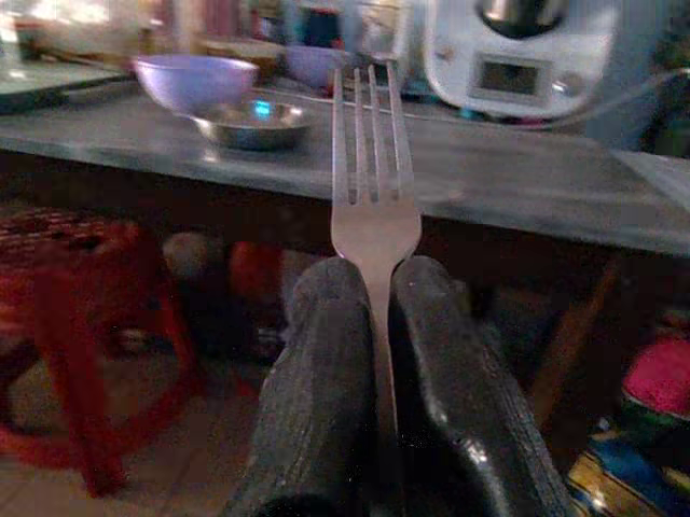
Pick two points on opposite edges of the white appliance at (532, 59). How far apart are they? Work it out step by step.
Physical span ≈ 27.8 cm
Endpoints: (424, 59), (609, 59)
Apparent span = 609 - 424 = 185 px
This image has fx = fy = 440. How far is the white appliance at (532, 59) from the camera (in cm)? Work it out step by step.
Depth = focal length * physical span / apparent span = 440 * 27.8 / 185 = 66.1 cm
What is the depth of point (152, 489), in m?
0.823
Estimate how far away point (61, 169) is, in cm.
44.5
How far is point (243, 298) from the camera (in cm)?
102.5
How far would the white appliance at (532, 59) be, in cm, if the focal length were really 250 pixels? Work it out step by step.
Depth = focal length * physical span / apparent span = 250 * 27.8 / 185 = 37.6 cm
